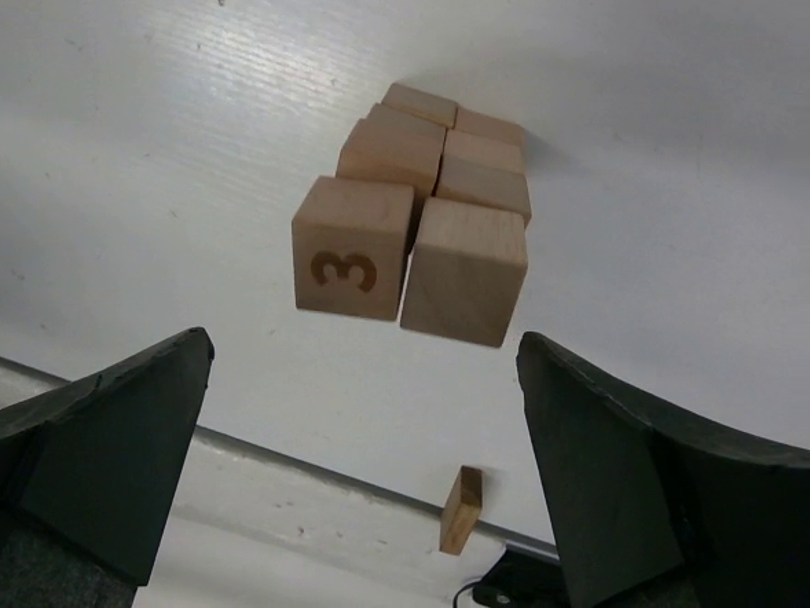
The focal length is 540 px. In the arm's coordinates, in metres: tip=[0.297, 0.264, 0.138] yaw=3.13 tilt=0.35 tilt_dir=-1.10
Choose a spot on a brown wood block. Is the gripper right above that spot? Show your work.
Brown wood block: at (482, 125)
Where the gripper would land: (366, 325)
Gap right in the image ~ 0.028 m
Gap up in the image ~ 0.027 m
Image right, in the arm's axes = (cos(yaw), sin(yaw)) = (cos(3.13), sin(3.13)) = (-1.000, 0.012)
Image up, in the arm's axes = (-sin(yaw), cos(yaw)) = (-0.012, -1.000)
Move = gap right * image right + gap up * image up = 0.028 * (-1.000, 0.012) + 0.027 * (-0.012, -1.000) = (-0.028, -0.027) m
Target = tip + move = (0.297, 0.264) + (-0.028, -0.027) = (0.269, 0.237) m
Length of the move = sqrt((-0.028)**2 + (-0.027)**2) = 0.039 m
Lined up (within 0.02 m)? 0.039 >= 0.02, so no
